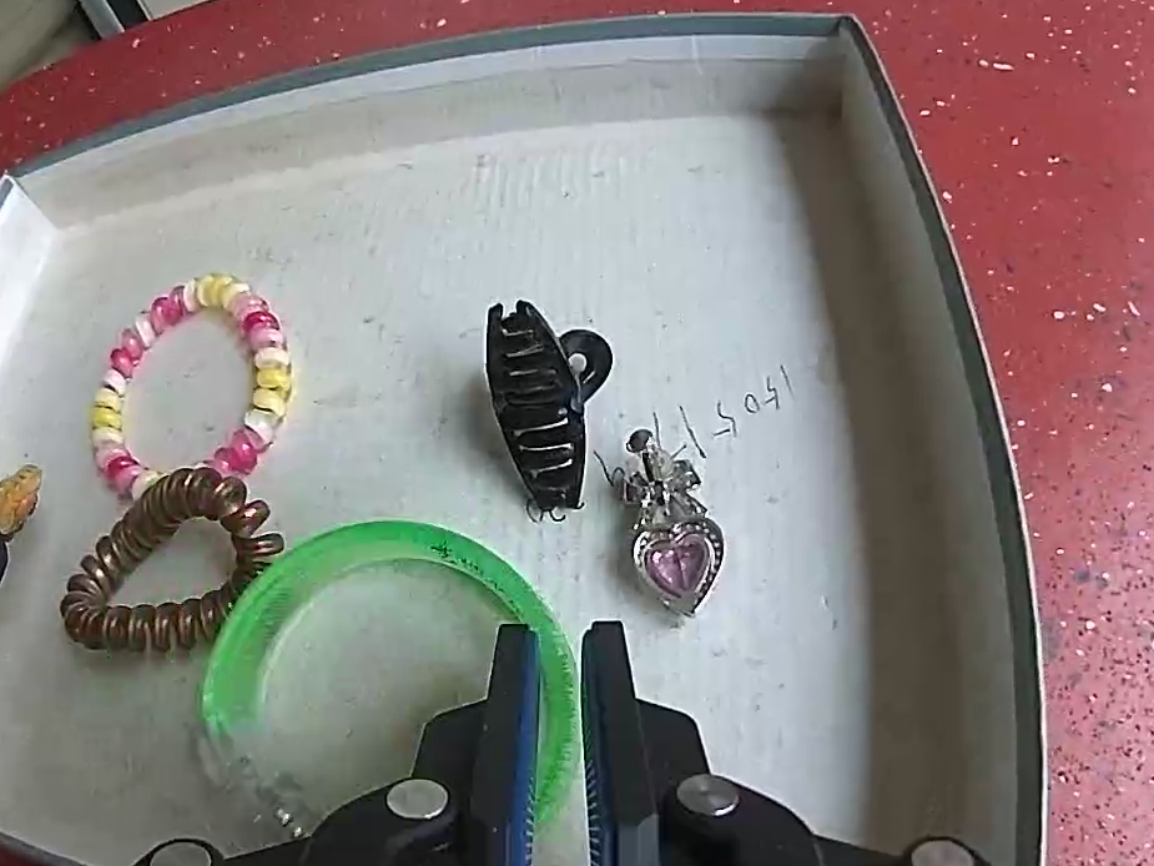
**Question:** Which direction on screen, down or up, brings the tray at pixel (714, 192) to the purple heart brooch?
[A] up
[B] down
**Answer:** B

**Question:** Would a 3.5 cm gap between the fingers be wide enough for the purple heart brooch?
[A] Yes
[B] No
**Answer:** A

